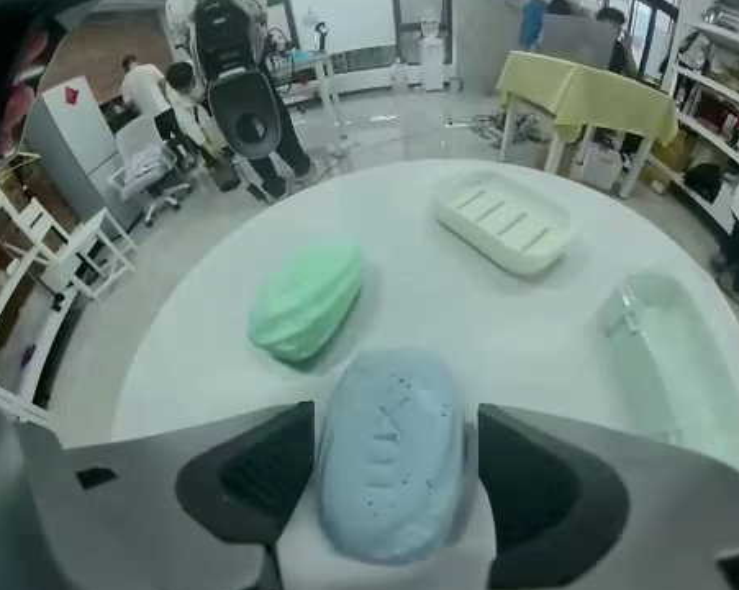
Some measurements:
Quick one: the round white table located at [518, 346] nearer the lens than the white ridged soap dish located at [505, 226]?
Yes.
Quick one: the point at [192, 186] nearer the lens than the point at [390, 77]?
Yes.
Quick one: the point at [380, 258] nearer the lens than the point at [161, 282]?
Yes.
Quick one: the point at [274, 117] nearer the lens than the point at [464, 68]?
Yes.
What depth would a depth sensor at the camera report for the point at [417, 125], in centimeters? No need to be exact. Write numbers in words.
Two hundred sixteen centimetres.
